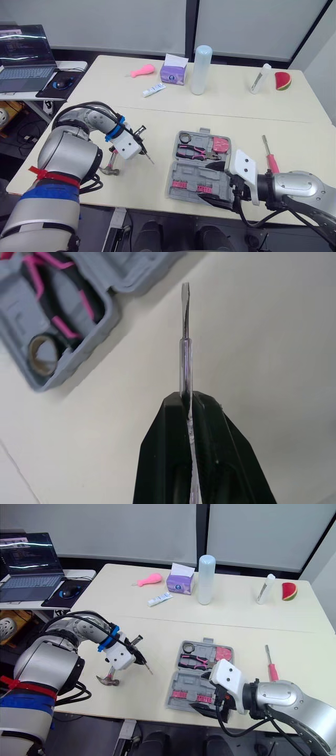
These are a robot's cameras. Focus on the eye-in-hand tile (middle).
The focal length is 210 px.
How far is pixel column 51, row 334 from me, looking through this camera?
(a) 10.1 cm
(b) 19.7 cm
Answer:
b
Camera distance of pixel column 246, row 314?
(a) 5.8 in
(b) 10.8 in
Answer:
a
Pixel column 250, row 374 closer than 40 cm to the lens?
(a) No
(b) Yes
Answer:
b
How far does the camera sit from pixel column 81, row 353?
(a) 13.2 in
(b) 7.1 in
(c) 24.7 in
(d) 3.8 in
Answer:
b
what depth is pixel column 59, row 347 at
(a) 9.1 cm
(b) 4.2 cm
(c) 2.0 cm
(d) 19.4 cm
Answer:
d
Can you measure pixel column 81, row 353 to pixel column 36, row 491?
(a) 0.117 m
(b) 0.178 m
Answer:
b
